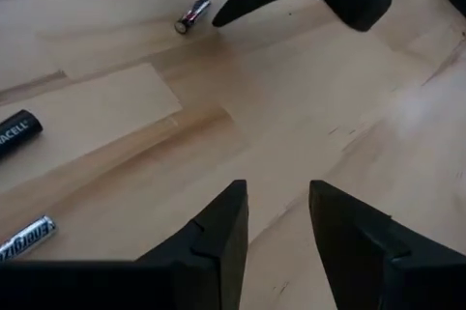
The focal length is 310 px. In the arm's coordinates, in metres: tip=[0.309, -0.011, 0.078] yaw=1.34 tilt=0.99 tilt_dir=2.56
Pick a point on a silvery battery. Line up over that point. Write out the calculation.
Silvery battery: at (40, 231)
Spot straight below the gripper: (198, 243)
Offset right in the picture ≈ -0.074 m
Offset up in the picture ≈ -0.005 m, after correcting for the viewing angle (in raw pixels, the point is above the landing spot)
Picture right, in the arm's axes = (cos(yaw), sin(yaw)) = (cos(1.34), sin(1.34)) = (0.229, 0.973)
Picture up, in the arm's axes = (-sin(yaw), cos(yaw)) = (-0.973, 0.229)
Move = offset right × picture right + offset up × picture up = -0.074 × (0.229, 0.973) + (-0.005) × (-0.973, 0.229) = (-0.012, -0.073) m
New position = tip + move = (0.309, -0.011) + (-0.012, -0.073) = (0.297, -0.084) m
Distance to move = √((-0.012)² + (-0.073)²) = 0.074 m
Lined up before the move (within 0.02 m)? 0.074 ≥ 0.02, so no
